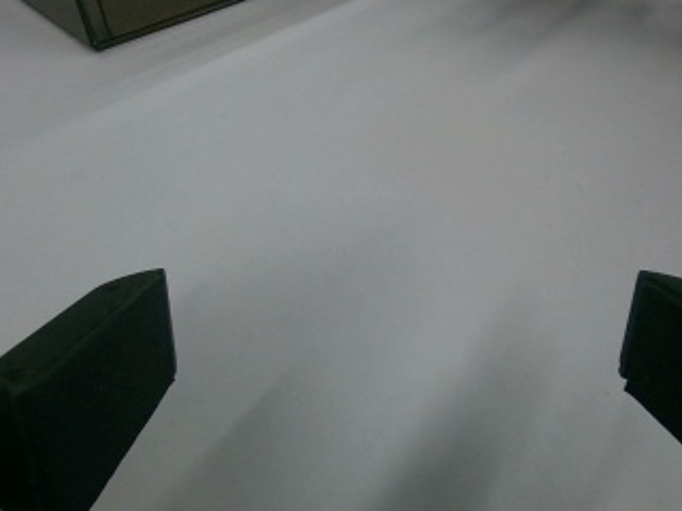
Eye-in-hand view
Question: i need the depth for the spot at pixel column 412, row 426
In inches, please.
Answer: 4.7 inches

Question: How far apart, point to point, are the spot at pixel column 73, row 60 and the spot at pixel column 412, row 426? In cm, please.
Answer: 21.3 centimeters

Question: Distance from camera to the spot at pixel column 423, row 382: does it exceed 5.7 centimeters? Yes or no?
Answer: Yes

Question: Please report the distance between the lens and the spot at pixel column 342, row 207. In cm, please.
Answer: 16.7 centimeters

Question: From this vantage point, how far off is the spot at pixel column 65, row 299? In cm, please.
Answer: 13.5 centimeters

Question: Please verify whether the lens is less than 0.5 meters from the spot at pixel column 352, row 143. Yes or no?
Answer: Yes

